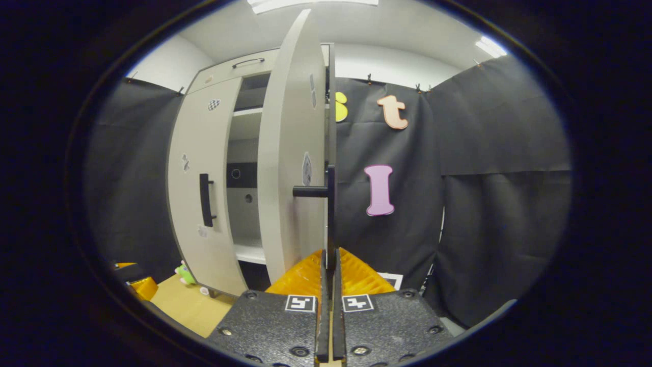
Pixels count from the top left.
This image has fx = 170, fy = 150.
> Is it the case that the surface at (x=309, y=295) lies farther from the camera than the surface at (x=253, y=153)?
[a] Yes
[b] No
b
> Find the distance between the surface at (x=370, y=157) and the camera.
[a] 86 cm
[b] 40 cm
a
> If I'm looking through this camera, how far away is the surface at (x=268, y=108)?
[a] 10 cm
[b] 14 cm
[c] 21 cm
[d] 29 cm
a
